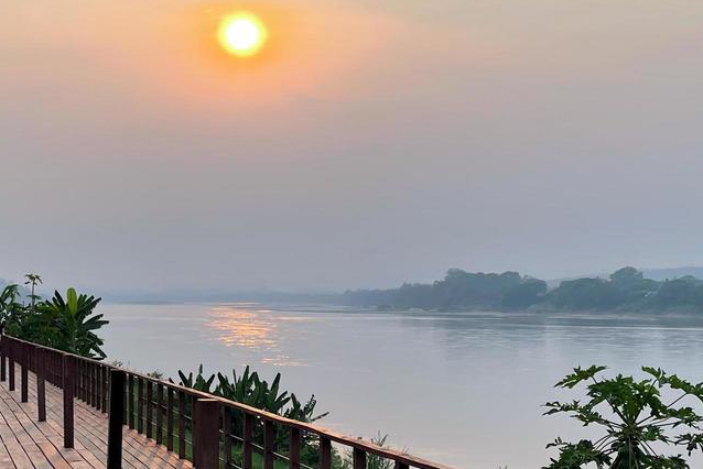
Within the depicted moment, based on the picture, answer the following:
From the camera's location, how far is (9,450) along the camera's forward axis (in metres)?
11.5

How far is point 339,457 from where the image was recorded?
34.2 m

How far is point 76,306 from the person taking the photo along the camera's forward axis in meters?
32.8

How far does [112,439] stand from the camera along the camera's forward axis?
872 cm

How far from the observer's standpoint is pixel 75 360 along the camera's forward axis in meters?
16.0

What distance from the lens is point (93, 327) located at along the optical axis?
34.4 m

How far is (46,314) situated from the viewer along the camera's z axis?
34314 mm

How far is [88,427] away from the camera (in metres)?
14.1

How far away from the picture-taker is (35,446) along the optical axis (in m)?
12.0

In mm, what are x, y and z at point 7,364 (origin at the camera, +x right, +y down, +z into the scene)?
(-8406, 3179, 24482)
